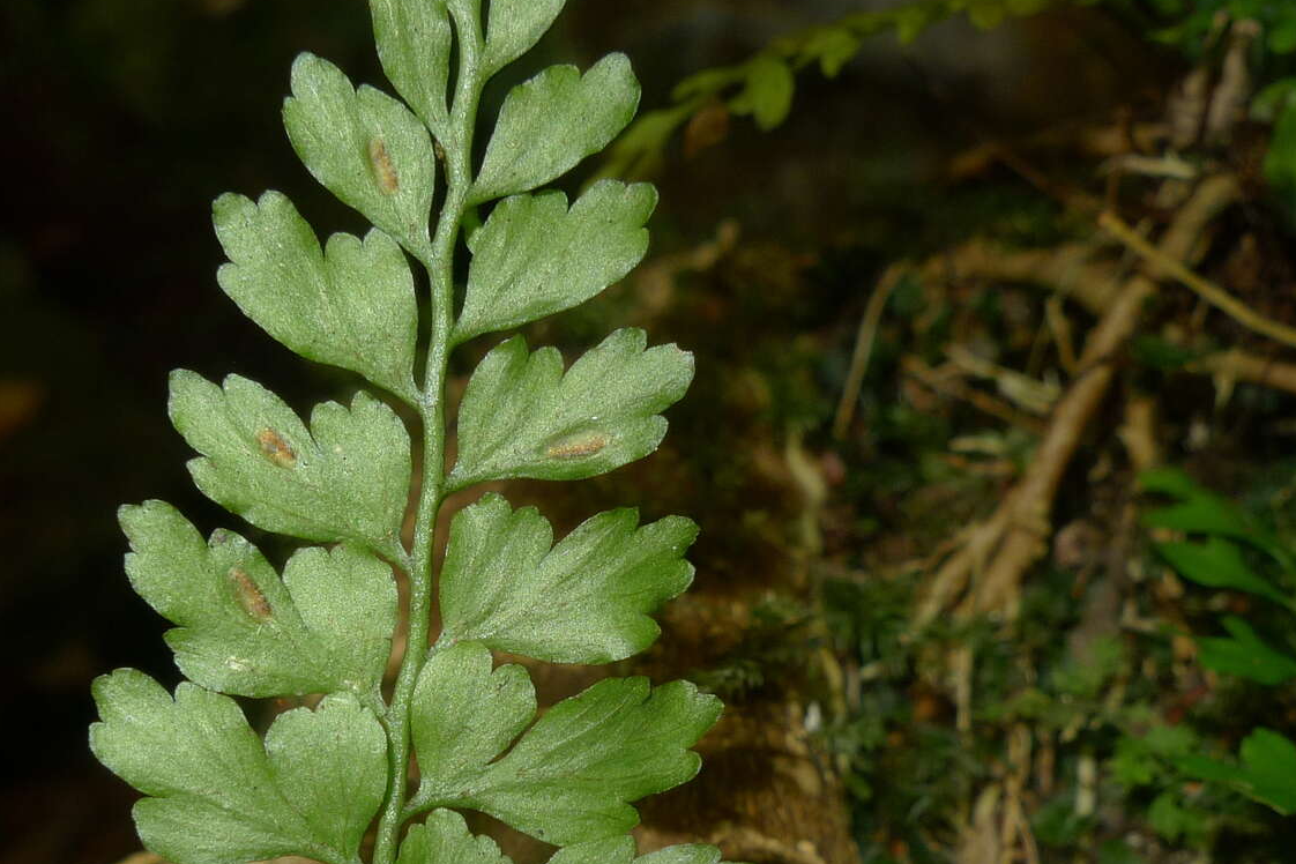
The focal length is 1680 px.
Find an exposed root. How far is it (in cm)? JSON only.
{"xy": [1070, 422], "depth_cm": 14.3}
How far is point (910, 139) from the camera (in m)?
0.181
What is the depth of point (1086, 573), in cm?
14.3
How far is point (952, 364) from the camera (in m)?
0.155
